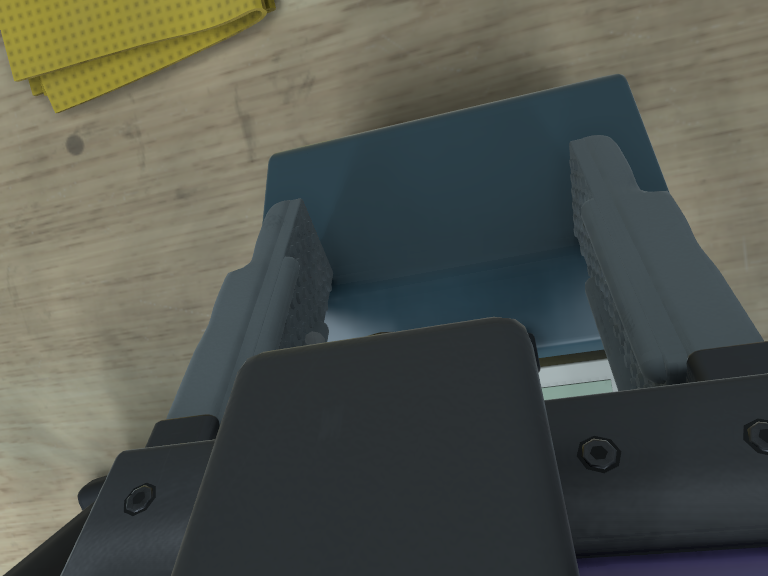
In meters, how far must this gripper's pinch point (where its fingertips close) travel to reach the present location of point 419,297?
0.03

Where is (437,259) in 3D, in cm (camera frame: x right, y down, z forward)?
(1.6, -0.8, 16.5)

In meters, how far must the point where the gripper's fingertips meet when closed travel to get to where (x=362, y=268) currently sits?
0.03

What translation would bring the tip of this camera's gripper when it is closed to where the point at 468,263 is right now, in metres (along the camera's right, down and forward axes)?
(0.009, 0.014, 0.006)

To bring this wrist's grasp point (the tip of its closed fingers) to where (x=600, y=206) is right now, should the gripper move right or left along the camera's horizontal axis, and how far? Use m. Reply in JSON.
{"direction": "right", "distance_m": 0.030}

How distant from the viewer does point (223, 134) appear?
1.042 ft

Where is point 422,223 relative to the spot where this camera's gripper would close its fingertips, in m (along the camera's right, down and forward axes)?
(-0.004, 0.001, 0.017)

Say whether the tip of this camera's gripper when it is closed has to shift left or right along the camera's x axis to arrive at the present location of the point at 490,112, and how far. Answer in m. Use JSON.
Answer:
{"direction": "right", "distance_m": 0.020}

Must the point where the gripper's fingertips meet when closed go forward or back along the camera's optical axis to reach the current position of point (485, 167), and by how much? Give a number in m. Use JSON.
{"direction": "forward", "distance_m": 0.021}

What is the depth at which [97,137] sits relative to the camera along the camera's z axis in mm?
332

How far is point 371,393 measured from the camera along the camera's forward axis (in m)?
0.05

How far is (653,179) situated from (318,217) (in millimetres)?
102

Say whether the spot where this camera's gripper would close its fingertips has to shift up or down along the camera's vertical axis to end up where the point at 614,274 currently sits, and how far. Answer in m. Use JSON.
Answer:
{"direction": "down", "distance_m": 0.018}

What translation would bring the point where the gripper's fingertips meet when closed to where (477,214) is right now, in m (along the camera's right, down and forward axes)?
(0.013, -0.001, 0.013)

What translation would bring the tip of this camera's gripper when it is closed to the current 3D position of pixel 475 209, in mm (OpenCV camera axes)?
(12, -3, 14)

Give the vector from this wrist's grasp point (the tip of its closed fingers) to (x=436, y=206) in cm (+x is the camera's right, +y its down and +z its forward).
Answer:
(0.1, -0.5, 1.8)

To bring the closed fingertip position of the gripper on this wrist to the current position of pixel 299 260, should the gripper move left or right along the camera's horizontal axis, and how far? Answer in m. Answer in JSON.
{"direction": "left", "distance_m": 0.037}

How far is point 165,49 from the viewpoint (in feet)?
1.00

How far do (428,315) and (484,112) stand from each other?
0.07 m

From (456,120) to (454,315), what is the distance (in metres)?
0.07
